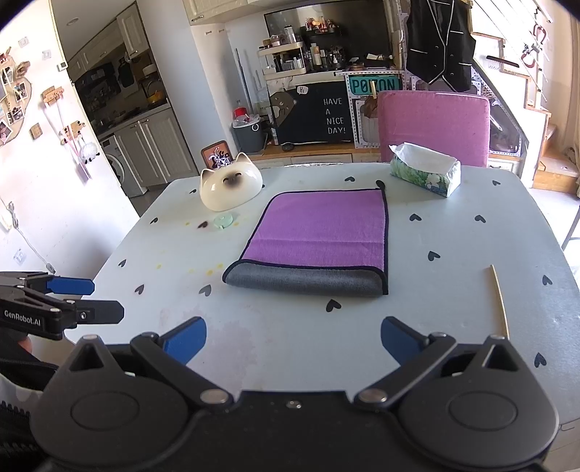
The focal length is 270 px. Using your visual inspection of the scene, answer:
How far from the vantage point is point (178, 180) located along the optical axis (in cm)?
94.0

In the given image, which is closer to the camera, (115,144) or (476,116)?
(476,116)

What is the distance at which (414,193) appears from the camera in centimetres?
60.3

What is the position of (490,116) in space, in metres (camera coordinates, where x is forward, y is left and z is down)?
(1.368, -1.387, -0.962)

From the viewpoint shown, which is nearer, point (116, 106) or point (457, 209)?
point (457, 209)

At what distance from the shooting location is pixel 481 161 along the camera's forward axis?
56.31 inches

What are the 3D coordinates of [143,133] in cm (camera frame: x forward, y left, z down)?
(215.8, 150.7, -115.4)

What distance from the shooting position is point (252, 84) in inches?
82.89

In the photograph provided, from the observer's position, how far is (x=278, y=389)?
0.354 meters

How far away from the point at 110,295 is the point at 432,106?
1796 millimetres

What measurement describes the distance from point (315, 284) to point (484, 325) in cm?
29.7

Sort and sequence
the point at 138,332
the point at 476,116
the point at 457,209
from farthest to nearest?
the point at 476,116, the point at 457,209, the point at 138,332

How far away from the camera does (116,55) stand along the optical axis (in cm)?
177.7

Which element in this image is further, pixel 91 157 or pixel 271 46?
pixel 271 46

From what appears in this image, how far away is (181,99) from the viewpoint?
1.847 meters

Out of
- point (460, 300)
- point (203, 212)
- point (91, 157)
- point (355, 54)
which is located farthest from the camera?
point (355, 54)

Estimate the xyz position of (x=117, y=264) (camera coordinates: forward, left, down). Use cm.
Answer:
(65.0, 51.0, 3.7)

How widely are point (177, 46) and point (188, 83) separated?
1.132 feet

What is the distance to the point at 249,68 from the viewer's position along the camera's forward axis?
2.005m

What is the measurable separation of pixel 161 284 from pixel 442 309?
0.571m

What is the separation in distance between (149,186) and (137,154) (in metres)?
0.466

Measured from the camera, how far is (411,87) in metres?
1.422

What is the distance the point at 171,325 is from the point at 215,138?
2022mm
